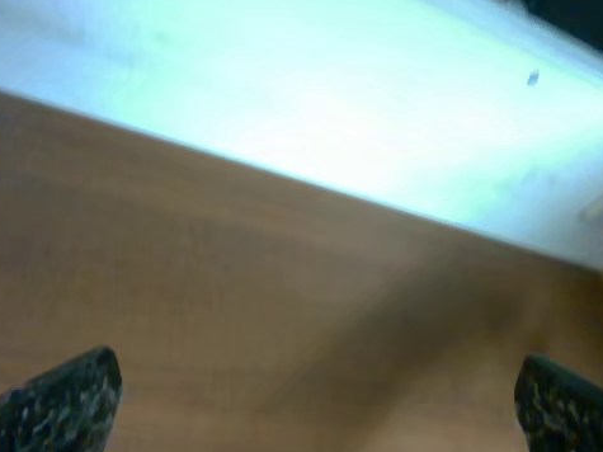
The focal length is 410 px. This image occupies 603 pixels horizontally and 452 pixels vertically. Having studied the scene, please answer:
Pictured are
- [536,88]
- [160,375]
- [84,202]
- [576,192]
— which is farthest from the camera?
[576,192]

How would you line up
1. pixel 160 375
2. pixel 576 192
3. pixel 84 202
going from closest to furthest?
pixel 160 375 → pixel 84 202 → pixel 576 192

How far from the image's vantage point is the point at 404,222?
81.4cm

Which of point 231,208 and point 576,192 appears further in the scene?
point 576,192

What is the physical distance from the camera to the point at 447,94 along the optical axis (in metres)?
0.64

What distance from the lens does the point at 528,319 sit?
0.78m

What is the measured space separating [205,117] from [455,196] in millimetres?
497

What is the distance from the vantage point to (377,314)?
0.64 m

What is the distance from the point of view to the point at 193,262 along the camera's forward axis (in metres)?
0.58

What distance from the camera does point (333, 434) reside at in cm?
49.8

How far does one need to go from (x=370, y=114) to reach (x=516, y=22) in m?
0.25

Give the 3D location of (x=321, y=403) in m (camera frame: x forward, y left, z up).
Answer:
(0.519, -0.026, -0.224)

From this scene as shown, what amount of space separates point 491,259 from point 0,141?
0.88m

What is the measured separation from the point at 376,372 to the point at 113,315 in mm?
350

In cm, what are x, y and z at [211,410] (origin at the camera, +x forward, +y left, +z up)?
(46.5, 10.0, -20.7)

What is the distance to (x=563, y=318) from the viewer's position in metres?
0.82

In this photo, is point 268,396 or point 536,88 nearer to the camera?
point 268,396

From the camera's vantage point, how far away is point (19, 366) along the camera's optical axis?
16.81 inches

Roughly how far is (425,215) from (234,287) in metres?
0.46

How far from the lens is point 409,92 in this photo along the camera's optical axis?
0.64 metres

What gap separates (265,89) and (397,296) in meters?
0.39

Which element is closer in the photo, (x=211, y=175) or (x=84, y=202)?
(x=84, y=202)

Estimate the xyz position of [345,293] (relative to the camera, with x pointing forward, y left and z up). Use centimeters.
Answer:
(64.4, -7.0, -10.6)
